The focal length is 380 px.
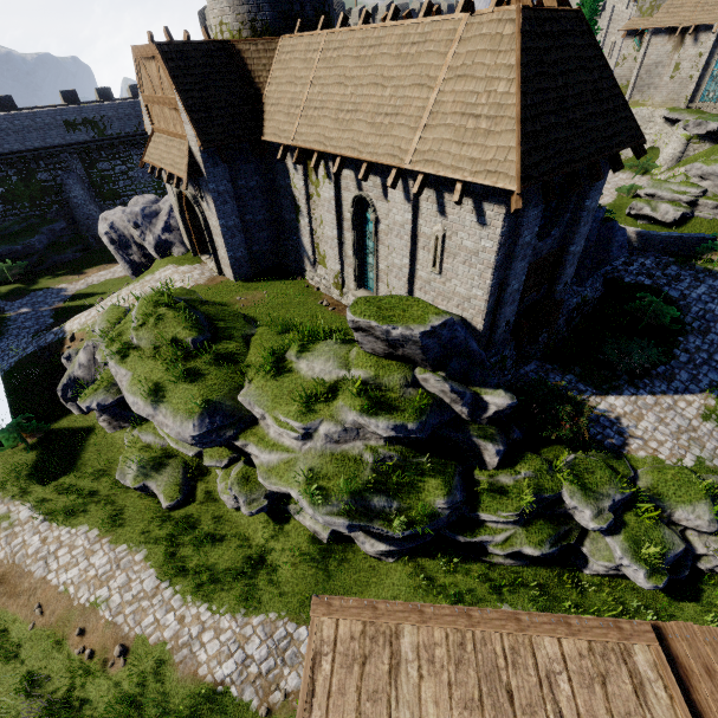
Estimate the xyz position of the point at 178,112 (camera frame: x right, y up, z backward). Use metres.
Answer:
(-7.28, 9.86, -15.21)

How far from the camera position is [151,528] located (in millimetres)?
12993

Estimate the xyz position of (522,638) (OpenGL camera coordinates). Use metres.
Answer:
(2.44, -4.19, -5.65)

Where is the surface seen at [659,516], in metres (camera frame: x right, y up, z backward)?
(8.90, -4.68, -11.33)

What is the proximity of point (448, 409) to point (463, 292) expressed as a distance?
3698mm

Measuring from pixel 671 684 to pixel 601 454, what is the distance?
7.84 m

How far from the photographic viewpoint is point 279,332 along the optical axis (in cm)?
1421

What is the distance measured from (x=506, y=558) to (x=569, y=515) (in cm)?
228

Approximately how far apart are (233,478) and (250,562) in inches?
107

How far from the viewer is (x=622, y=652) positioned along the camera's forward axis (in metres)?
5.50

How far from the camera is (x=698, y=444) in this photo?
12935 millimetres

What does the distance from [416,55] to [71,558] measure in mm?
18929

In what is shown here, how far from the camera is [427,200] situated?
11.4 m

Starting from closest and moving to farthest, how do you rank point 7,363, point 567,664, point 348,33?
point 567,664 → point 348,33 → point 7,363

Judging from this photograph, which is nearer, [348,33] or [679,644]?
[679,644]

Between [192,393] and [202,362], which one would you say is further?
[202,362]

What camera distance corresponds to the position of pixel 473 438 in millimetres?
10998

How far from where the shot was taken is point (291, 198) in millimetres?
17026

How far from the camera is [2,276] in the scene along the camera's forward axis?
2893 centimetres

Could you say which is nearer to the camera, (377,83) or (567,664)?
(567,664)

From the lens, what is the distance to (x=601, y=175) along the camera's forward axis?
429 inches

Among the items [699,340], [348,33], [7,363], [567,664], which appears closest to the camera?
[567,664]

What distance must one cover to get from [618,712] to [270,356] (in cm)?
1105
